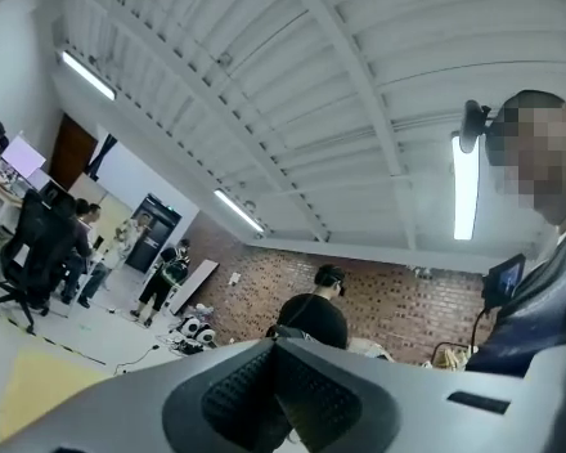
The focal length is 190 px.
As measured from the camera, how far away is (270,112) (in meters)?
1.973

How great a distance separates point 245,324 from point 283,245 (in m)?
1.822

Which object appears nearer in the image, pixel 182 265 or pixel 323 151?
pixel 323 151

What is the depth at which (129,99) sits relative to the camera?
2489 mm

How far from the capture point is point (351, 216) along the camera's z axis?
2.886 m

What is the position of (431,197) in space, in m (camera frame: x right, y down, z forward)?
(1.680, -0.349, 1.928)

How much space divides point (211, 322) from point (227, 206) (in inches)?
104.33

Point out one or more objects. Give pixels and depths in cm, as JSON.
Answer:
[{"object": "ribbed ceiling", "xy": [279, 66], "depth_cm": 149.0}]

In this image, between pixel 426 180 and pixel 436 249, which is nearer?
pixel 426 180

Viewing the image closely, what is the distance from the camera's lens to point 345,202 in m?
2.698

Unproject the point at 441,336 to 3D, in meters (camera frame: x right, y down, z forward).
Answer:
(1.795, 1.184, 1.645)

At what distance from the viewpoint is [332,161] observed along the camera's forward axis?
2.208 metres

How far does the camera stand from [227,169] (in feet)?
10.680

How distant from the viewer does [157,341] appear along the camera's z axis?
226.7 cm

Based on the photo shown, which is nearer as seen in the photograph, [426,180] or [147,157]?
[426,180]

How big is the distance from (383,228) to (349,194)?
763 mm

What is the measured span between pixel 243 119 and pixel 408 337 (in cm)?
324.7

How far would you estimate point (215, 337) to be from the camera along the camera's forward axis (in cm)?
354.3
